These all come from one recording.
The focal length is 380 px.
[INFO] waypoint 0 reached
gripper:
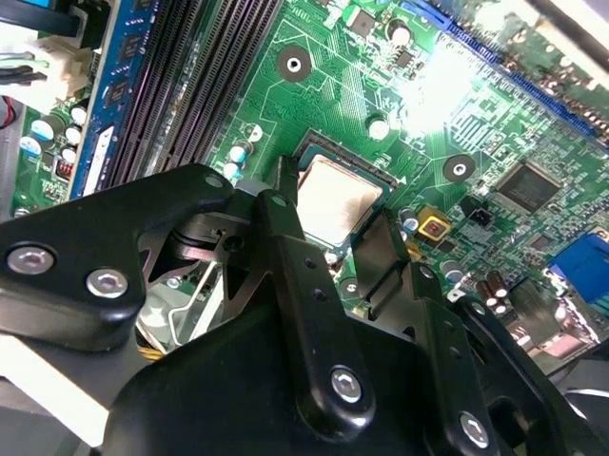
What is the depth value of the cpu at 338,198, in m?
0.150
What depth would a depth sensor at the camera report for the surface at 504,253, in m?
0.170
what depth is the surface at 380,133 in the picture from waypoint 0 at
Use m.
0.139
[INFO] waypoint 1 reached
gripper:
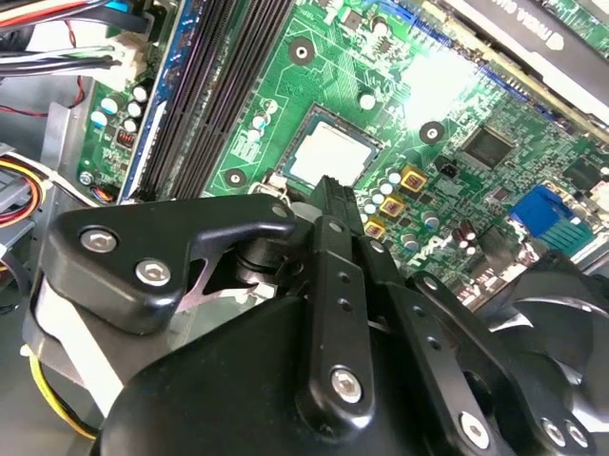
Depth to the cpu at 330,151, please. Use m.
0.192
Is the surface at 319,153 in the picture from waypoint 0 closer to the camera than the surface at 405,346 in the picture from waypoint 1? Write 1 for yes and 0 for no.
0
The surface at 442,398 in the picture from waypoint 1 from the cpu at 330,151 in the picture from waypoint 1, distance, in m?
0.142
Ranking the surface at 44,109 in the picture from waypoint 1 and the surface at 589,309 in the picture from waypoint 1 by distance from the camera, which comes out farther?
surface at 44,109 in the picture from waypoint 1
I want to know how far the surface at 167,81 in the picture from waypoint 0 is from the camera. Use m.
0.131
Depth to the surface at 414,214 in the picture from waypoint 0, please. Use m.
0.158
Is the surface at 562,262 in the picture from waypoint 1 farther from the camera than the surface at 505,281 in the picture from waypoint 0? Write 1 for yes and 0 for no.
0
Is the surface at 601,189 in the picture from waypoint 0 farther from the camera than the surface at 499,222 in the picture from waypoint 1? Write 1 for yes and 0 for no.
0
